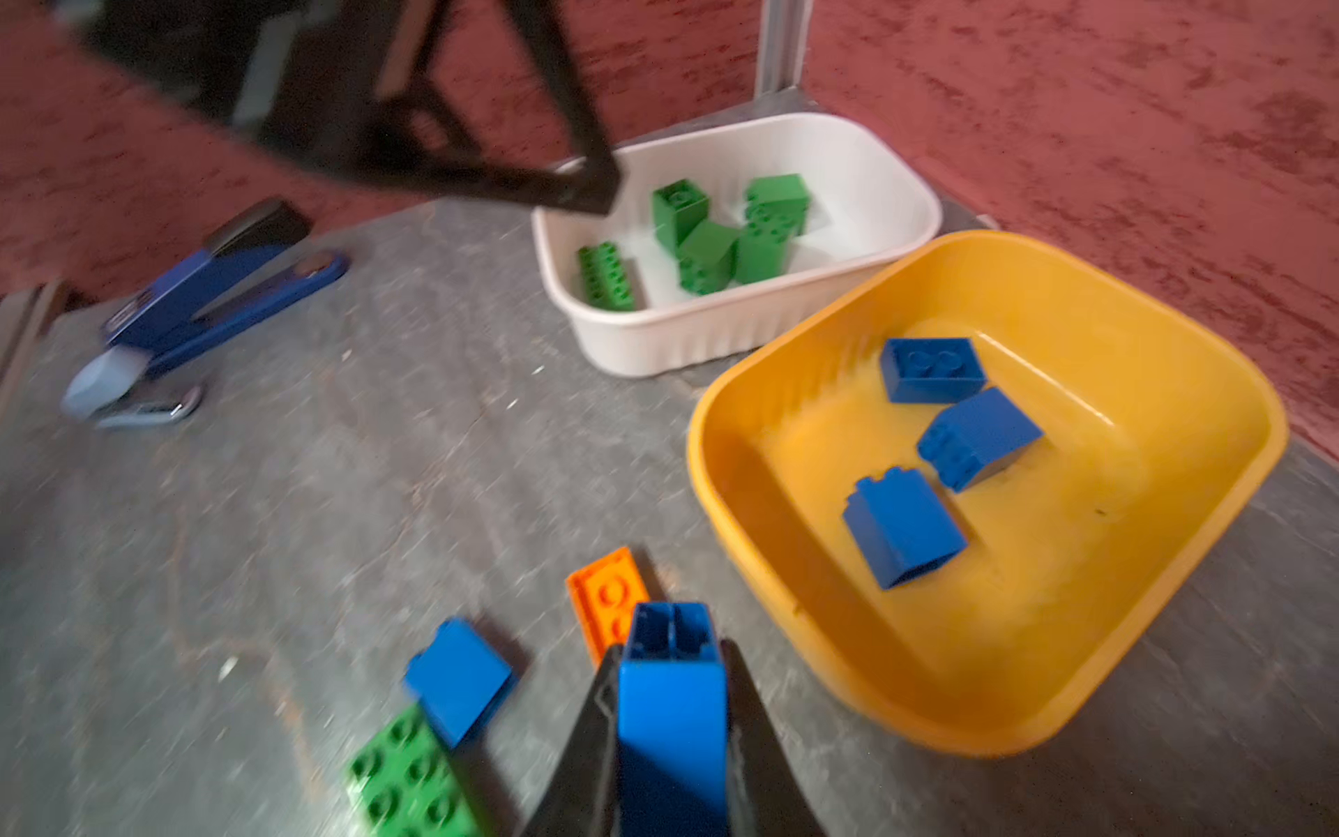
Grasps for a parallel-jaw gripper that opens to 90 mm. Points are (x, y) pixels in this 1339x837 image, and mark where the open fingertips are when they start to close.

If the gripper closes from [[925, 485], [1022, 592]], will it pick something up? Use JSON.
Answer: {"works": false, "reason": "slips"}

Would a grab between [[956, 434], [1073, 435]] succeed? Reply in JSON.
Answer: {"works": false, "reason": "finger_hits_object"}

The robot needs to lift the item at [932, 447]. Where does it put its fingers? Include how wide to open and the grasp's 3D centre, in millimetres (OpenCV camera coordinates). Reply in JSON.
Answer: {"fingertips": [[928, 416], [1001, 500]], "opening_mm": 54, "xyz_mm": [165, 26, 257]}

